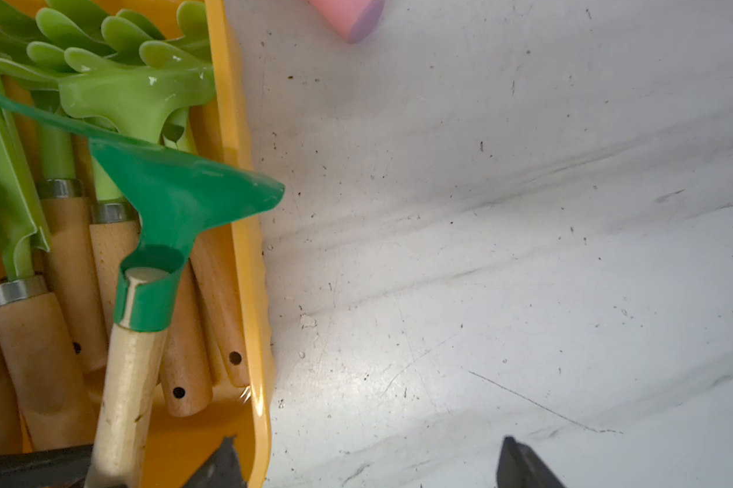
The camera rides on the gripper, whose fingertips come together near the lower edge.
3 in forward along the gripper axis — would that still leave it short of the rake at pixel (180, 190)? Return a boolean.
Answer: False
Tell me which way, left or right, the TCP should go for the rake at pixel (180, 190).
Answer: Left.
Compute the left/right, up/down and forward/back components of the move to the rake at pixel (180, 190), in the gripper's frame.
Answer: Left by 2.3 in / up by 1.9 in / forward by 1.8 in.
